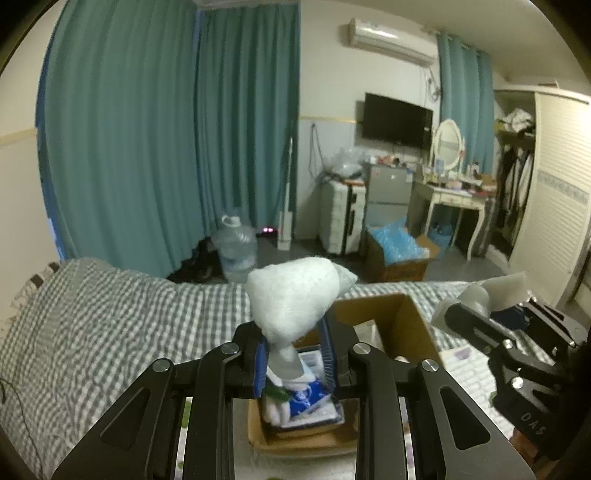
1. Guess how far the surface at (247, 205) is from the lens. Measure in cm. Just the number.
216.1
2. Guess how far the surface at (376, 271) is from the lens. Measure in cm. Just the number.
157.1
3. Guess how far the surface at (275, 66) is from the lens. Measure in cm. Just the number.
153.7
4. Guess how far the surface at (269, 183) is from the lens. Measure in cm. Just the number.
207.7
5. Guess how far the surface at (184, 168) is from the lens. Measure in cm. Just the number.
162.2
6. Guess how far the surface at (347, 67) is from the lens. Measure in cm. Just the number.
151.6
